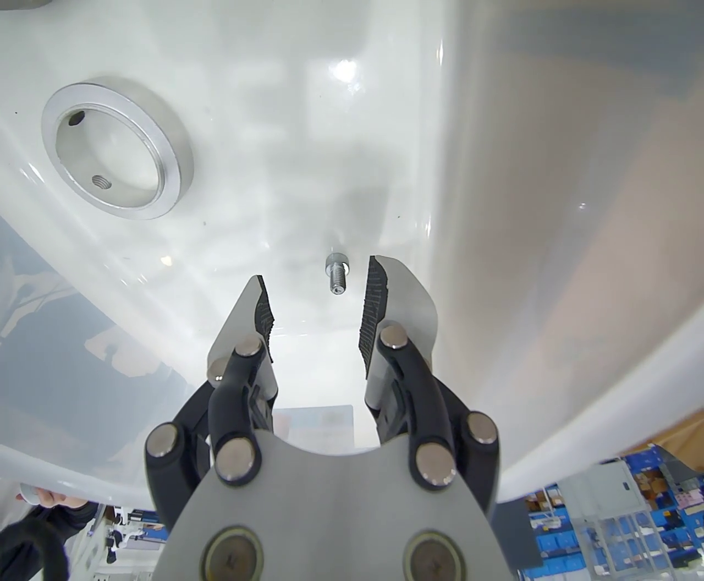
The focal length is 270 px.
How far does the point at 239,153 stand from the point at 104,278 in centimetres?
11.5

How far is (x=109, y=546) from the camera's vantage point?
3.970m

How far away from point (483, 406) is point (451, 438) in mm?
64

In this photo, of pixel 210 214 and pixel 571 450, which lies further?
pixel 210 214

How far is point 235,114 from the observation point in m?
0.095

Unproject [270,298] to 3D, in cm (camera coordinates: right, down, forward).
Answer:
(-4.2, 1.1, 16.6)

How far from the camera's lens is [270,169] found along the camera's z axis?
11.0 cm

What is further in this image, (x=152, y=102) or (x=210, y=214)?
(x=210, y=214)

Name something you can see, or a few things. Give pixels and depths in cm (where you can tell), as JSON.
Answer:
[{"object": "small bolt", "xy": [335, 273], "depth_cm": 13.3}, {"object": "tray", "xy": [384, 138], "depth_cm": 10.0}, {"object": "silver ring", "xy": [127, 189]}]

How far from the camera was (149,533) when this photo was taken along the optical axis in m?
4.215

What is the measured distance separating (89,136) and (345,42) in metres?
0.103

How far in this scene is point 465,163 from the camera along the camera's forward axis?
100 mm

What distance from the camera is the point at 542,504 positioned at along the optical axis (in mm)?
4382

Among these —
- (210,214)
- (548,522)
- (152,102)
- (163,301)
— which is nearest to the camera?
(152,102)

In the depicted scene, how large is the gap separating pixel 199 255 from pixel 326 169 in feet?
0.273

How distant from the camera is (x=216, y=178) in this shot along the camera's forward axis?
0.113m

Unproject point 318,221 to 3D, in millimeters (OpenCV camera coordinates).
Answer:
(-10, -29, 127)

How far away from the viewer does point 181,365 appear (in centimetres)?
21.0
